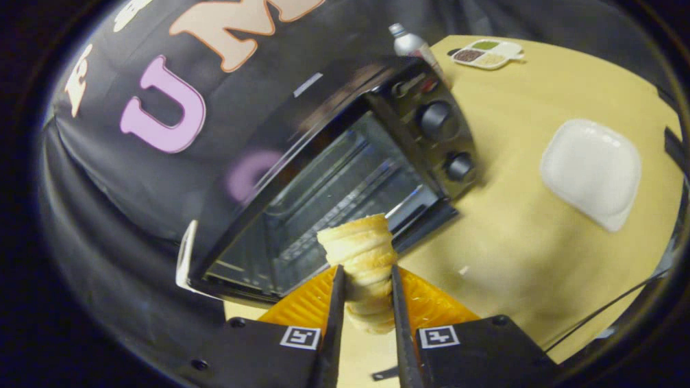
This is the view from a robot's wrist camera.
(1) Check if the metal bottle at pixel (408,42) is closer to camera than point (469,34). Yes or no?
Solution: yes
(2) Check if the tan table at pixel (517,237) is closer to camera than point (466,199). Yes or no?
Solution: yes
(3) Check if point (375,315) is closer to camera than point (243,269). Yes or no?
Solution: yes
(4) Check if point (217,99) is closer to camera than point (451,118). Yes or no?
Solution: no
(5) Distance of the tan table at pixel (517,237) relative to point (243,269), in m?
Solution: My estimate is 0.323 m.
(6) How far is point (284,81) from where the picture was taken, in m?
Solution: Approximately 0.534 m.
